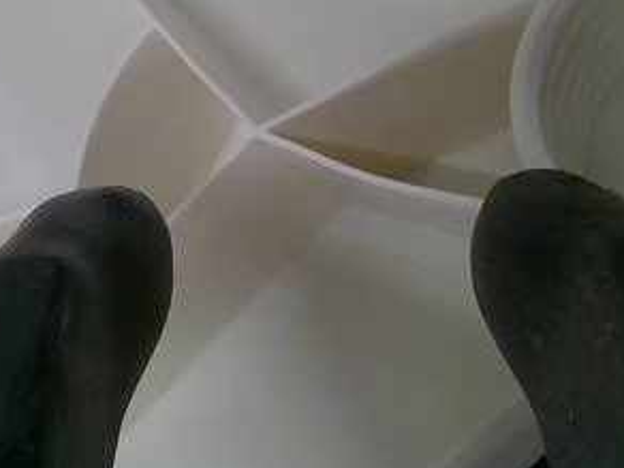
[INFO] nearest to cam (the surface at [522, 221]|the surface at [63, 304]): surface at [63, 304]
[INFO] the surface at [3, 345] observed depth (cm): 6.4
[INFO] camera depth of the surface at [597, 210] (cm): 8.6
